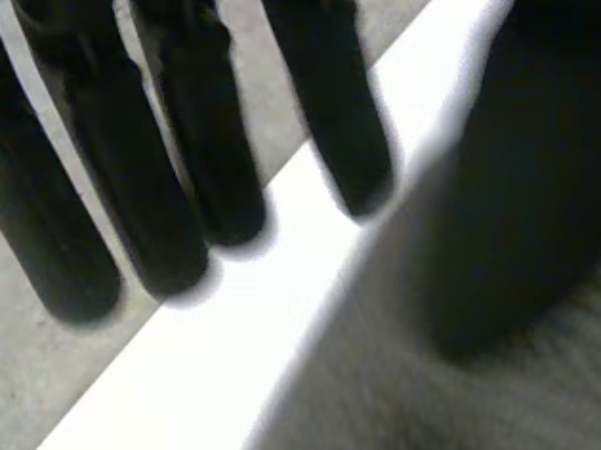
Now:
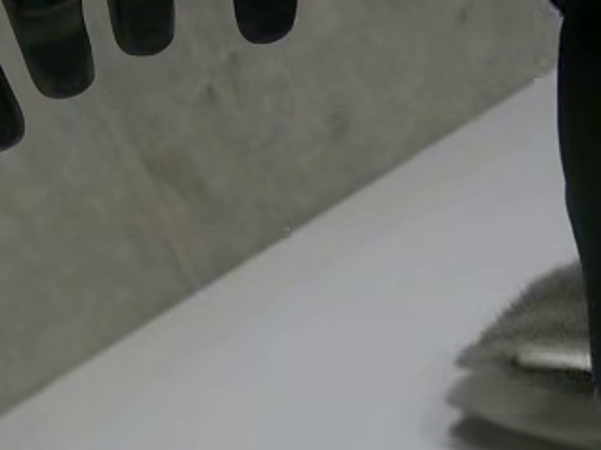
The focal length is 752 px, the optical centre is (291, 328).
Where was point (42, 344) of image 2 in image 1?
[69, 332]
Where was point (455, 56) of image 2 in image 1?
out of view
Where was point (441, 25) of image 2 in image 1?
out of view
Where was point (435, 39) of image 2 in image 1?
out of view
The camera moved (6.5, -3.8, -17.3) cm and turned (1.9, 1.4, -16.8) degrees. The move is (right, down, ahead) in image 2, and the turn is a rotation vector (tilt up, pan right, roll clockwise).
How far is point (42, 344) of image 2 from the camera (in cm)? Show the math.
Same point in image 1: (69, 332)
Lens distortion: small
Without the rotation = (69, 332) rotated by (-1.9, -1.4, 16.8) degrees = (54, 289)
Disparity in y = 289 − 344 = -55 px
Pixels from centre = 289 − 328 = -39 px
Depth = (focal length × move down − pixels from centre × move ahead) ÷ disparity = (752 × (-3.8) − (-39) × (-17.3)) ÷ (-55) = (-2857.6 − 674.7) ÷ (-55) = -3532.3 ÷ (-55) = 64.2 cm
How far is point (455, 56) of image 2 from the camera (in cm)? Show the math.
Same point in image 1: out of view, so can't triangulate
Depth by eye ≈ 82.3 cm
